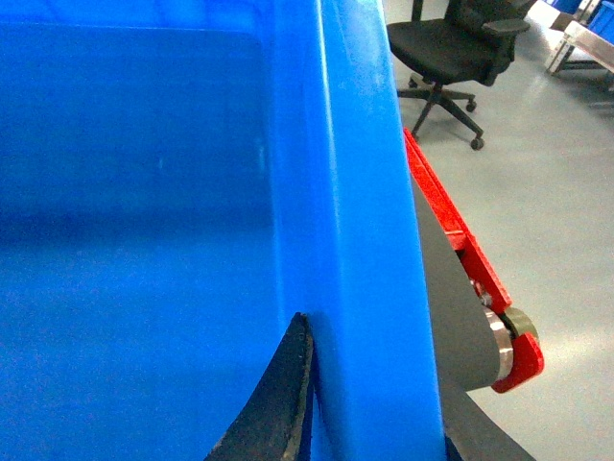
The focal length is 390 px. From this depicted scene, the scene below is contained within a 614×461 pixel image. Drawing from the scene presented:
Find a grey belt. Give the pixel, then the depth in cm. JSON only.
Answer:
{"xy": [445, 306], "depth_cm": 41.4}

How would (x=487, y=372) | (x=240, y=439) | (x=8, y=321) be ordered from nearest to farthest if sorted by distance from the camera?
1. (x=240, y=439)
2. (x=8, y=321)
3. (x=487, y=372)

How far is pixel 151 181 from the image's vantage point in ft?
0.753

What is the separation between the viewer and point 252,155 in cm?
23.8

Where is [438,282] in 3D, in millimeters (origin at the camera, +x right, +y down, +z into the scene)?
(139, 52, 429)

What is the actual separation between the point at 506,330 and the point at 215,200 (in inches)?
14.37

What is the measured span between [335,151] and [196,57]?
0.666 ft

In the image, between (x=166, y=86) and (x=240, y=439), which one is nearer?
(x=240, y=439)

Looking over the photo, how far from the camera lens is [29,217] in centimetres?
21.9

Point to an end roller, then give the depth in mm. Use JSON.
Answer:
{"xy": [504, 351], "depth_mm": 415}

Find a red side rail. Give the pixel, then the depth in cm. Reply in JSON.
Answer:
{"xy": [451, 217], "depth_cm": 52.4}

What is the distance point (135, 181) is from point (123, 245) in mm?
40

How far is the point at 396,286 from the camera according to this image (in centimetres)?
6.6

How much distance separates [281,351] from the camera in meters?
0.076

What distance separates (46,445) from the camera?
184mm

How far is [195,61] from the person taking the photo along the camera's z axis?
0.233m

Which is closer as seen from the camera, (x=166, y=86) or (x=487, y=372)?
(x=166, y=86)

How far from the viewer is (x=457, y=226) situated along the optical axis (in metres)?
0.522

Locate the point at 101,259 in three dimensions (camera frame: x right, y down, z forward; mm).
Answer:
(-119, 13, 213)

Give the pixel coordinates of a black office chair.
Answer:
(451, 53)

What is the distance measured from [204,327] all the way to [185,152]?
4.21 inches
